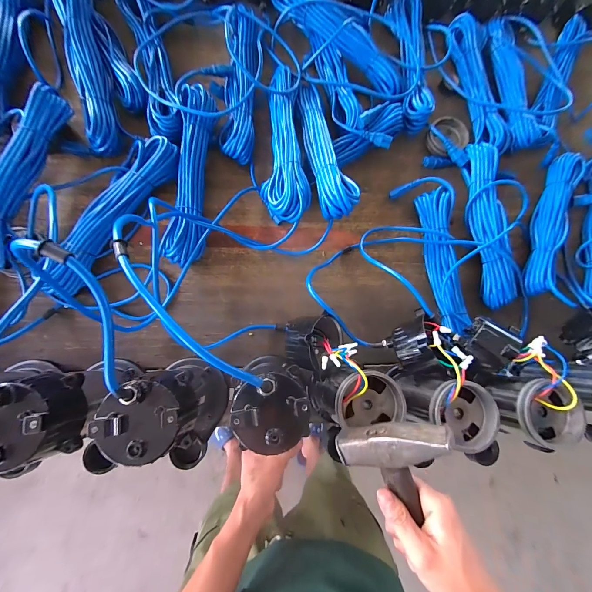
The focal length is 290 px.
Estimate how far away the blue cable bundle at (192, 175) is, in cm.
56.2
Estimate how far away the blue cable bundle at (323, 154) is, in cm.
56.0
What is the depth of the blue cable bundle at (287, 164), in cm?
56.1
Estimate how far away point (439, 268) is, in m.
0.563
